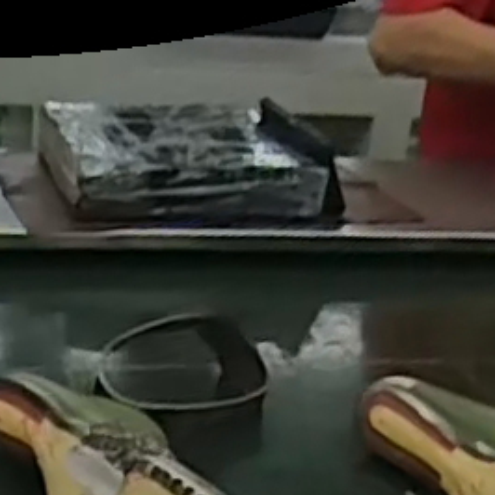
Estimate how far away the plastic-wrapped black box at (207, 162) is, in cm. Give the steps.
Opposite edges: (40, 160), (334, 154)
Actual size ≈ 28.5 cm
Size in pixels = √((334 − 40)² + (160 − 154)²) = 294 px
Focal length ≈ 1180 px
Distance = focal length × actual size / size in pixels = 1180 × 28.5 / 294 = 114.4 cm
